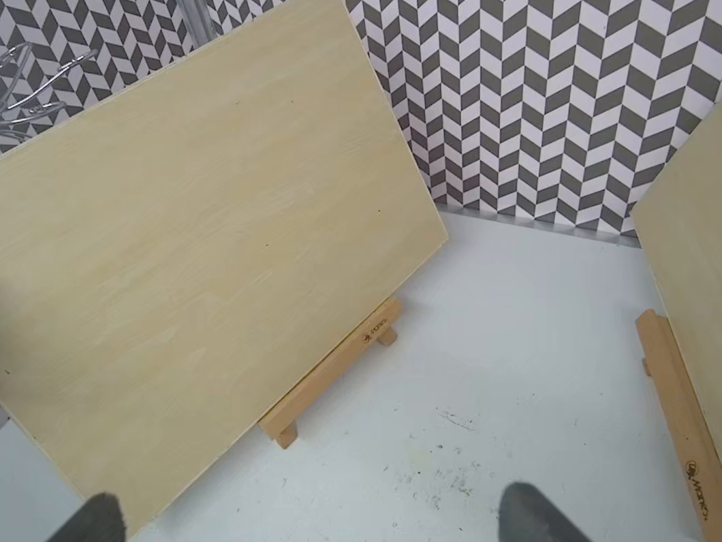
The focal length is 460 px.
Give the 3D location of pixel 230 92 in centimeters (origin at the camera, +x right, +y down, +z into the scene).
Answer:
(-11.7, -15.0, 38.9)

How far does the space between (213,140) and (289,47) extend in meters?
0.118

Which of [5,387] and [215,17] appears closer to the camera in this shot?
[5,387]

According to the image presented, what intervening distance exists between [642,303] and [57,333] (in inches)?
22.01

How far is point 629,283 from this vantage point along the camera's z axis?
56.1cm

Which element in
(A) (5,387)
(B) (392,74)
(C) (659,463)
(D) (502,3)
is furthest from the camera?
(B) (392,74)

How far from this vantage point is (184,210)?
373mm

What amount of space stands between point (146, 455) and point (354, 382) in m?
0.225

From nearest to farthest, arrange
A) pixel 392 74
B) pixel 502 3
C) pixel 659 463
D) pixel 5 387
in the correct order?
pixel 5 387, pixel 659 463, pixel 502 3, pixel 392 74

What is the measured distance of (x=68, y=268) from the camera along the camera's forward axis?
12.61 inches

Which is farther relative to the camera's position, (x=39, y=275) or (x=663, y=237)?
(x=663, y=237)

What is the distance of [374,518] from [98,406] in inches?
9.89

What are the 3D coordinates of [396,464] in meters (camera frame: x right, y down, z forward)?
(0.027, 0.165, 0.446)

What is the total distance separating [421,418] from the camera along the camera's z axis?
0.475 meters

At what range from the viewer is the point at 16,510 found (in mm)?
454

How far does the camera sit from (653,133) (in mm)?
536

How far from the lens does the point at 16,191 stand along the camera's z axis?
294 mm

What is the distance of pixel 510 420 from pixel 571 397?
0.059m

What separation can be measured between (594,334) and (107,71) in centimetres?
70.9

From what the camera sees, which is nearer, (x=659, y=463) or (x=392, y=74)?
(x=659, y=463)

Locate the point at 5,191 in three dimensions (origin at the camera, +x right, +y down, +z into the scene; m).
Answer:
(-0.261, -0.054, 0.289)

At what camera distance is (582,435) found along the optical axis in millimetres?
452

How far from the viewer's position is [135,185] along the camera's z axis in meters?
0.345
